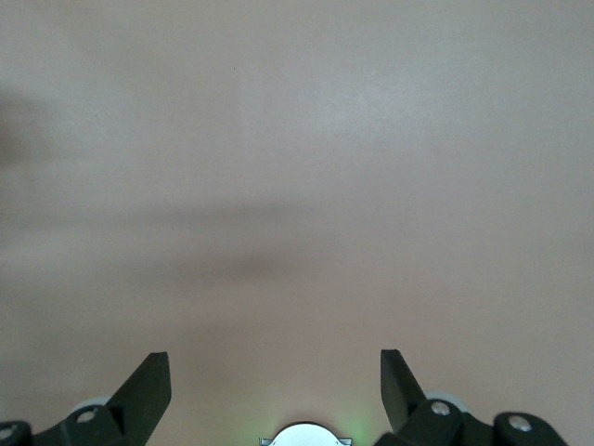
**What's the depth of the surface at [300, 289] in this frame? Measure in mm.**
663 millimeters

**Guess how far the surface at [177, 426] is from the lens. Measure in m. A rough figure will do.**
0.73 meters

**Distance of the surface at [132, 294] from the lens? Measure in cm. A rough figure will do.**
67 centimeters

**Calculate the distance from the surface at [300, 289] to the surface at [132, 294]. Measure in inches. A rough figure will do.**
12 inches

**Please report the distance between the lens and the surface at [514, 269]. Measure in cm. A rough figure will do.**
64 centimeters

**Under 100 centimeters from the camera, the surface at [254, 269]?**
yes

